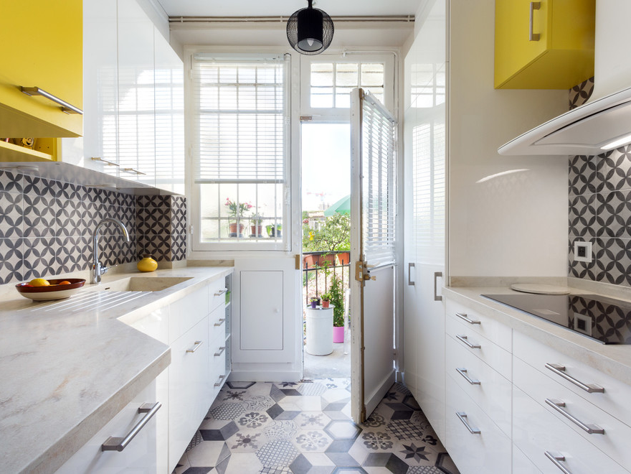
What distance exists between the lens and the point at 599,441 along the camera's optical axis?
82cm

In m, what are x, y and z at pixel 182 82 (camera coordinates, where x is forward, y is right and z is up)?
(2.41, -0.99, 1.14)

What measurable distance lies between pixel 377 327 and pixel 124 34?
2220 mm

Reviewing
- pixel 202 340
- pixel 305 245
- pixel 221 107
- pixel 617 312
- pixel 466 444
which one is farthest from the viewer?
pixel 305 245

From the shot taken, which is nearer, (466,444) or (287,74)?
(466,444)

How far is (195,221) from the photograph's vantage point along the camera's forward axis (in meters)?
2.69

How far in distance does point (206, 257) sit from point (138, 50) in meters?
1.50

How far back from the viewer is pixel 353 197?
6.61 ft

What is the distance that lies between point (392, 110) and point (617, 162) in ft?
5.15

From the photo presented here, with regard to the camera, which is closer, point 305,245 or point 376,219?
point 376,219

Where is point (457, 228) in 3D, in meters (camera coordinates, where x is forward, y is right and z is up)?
(1.76, 0.74, 0.05)

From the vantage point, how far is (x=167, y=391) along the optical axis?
1.37 metres

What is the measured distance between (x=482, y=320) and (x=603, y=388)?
0.57 metres

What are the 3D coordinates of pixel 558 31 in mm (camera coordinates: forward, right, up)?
(1415, 1010, 857)

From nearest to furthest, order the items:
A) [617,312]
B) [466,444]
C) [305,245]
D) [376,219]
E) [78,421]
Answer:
[78,421], [617,312], [466,444], [376,219], [305,245]

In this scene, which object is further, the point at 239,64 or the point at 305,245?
the point at 305,245

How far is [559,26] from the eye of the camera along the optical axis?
1.41 meters

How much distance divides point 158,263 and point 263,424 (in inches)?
54.2

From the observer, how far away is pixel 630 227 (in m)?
1.42

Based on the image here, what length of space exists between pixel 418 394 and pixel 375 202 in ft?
4.19

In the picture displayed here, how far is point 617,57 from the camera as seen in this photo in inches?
46.2

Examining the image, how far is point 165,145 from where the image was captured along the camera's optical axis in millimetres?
2128

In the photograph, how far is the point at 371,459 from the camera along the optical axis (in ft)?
5.66
